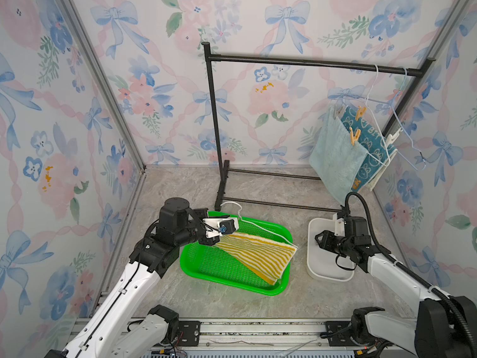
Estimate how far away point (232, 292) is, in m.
0.842
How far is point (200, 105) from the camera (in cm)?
100.8
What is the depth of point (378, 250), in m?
0.617
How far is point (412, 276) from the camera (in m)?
0.518
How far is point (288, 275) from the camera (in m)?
0.790
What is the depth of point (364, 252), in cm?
62.8
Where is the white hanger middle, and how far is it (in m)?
(379, 126), 0.702 m
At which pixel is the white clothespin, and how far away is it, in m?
(391, 138), 0.750 m
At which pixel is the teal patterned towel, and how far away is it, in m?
(361, 127), 0.853 m
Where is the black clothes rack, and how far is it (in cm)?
(221, 173), 110.4 cm
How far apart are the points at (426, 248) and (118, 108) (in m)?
1.337
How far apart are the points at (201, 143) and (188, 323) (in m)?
0.777
